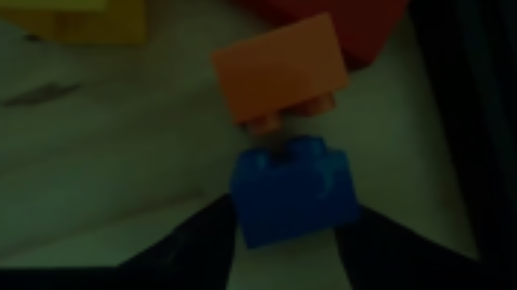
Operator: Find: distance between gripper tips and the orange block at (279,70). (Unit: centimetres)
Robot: 5.3 cm
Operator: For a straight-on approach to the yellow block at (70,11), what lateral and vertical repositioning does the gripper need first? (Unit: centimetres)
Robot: 5.8 cm to the left, 6.4 cm up
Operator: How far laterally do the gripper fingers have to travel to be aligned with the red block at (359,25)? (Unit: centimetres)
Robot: 1.9 cm to the right
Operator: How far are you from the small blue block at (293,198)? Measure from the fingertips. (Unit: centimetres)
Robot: 3.0 cm
